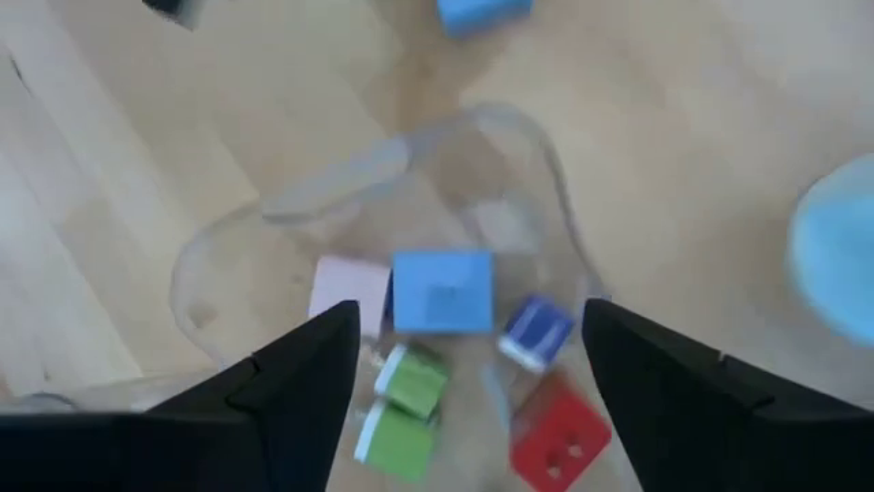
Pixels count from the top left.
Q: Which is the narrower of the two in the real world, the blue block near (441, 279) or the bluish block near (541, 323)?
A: bluish block
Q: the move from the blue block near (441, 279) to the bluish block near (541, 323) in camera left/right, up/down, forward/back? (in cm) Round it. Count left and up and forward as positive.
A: (-5, -2, -1)
